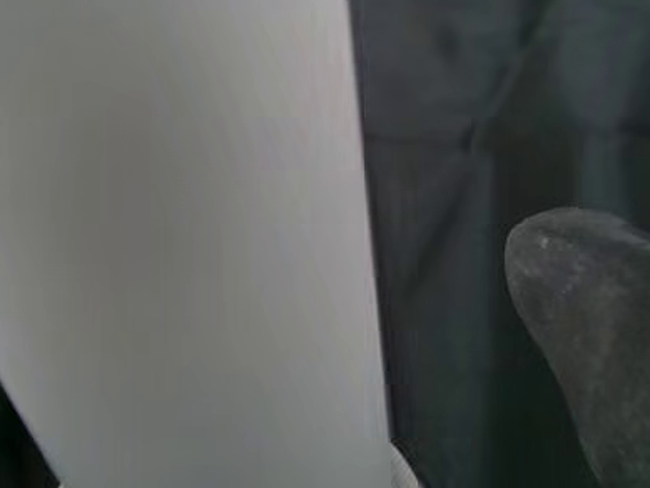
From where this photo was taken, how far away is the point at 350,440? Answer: 68 millimeters
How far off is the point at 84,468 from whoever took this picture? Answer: 65 millimeters
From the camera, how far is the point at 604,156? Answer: 310 millimeters
